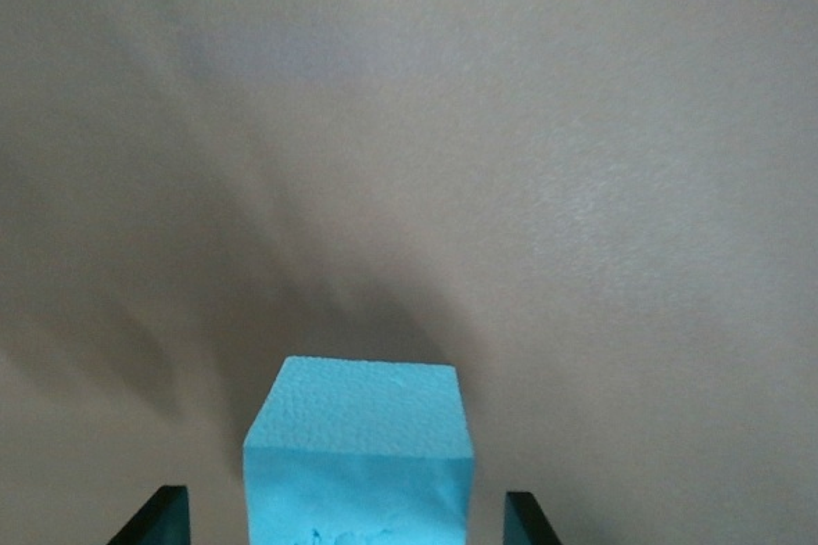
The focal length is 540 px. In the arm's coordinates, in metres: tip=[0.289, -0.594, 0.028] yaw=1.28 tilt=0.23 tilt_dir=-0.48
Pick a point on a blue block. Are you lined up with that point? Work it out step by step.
Blue block: pixel (359, 497)
Going straight down, the gripper lands at: (347, 518)
Error right in the picture ≈ 0.007 m
Error up in the picture ≈ 0.028 m
Picture right, in the arm's axes = (cos(yaw), sin(yaw)) = (cos(1.28), sin(1.28)) = (0.287, 0.958)
Picture up, in the arm's axes = (-sin(yaw), cos(yaw)) = (-0.958, 0.287)
Move = error right · picture right + error up · picture up = 0.007 · (0.287, 0.958) + 0.028 · (-0.958, 0.287) = (-0.025, 0.015) m
Goal = tip + move = (0.289, -0.594) + (-0.025, 0.015) = (0.264, -0.579) m
Length of the move = √((-0.025)² + 0.015²) = 0.029 m
Lined up (within 0.02 m)? 0.029 ≥ 0.02, so no
